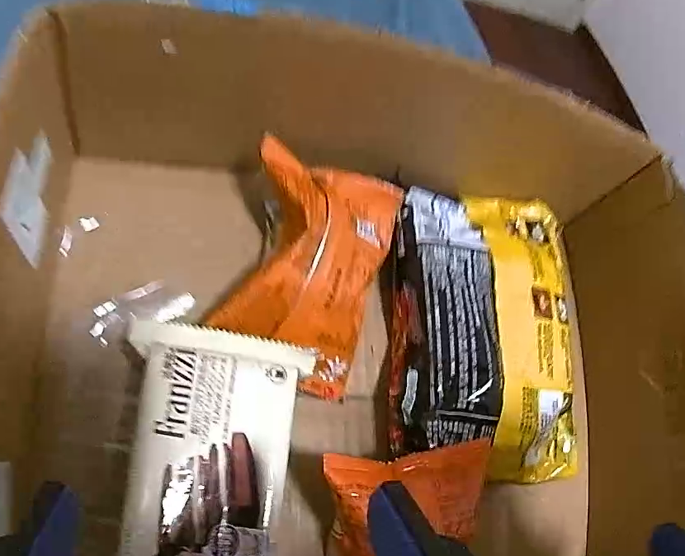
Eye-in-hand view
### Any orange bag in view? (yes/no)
yes

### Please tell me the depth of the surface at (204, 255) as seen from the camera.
248 mm

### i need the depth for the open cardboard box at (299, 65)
215 mm

